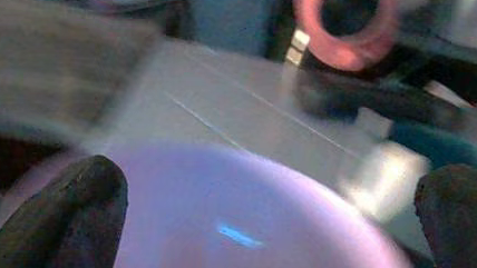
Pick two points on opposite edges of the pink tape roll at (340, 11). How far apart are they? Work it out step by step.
Physical size ≈ 13.0 cm
Edge pixels: (295, 11), (396, 11)
Size in pixels = 396 - 295 = 101 px
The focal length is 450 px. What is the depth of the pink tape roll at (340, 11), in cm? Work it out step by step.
Distance from the camera = focal length * physical size / size in pixels = 450 * 13.0 / 101 = 57.9 cm
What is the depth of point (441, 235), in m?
0.09
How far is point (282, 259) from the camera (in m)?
0.21
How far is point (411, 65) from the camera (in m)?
0.68
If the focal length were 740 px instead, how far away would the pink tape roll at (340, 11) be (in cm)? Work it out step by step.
Distance from the camera = focal length * physical size / size in pixels = 740 * 13.0 / 101 = 95.2 cm
